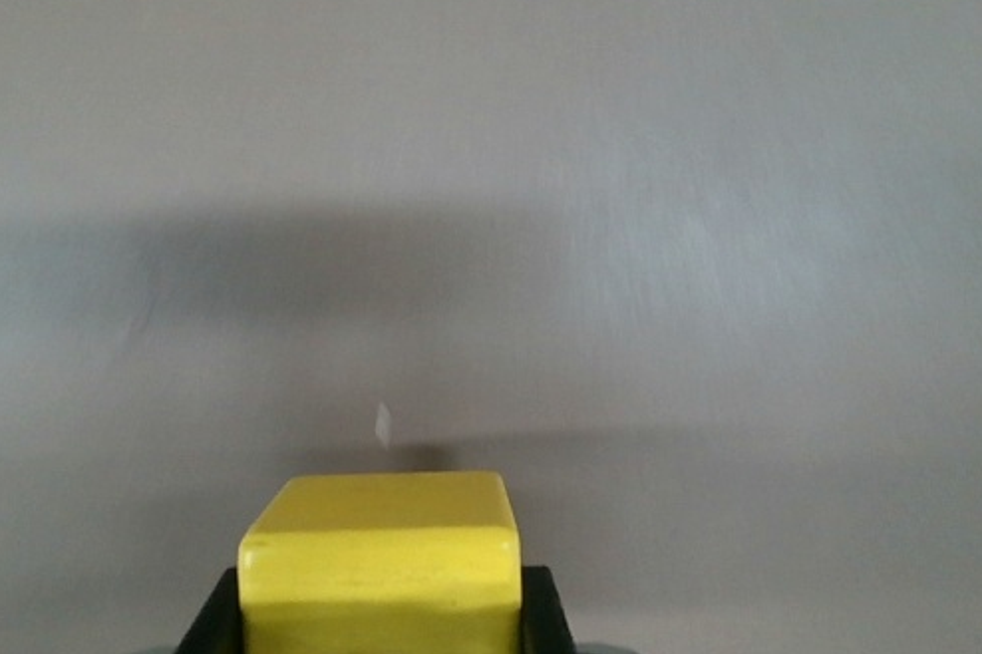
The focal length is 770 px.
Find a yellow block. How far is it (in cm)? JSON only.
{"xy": [378, 579], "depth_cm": 13.5}
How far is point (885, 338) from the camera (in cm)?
19.4
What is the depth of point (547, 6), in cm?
19.6
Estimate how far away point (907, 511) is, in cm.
19.6
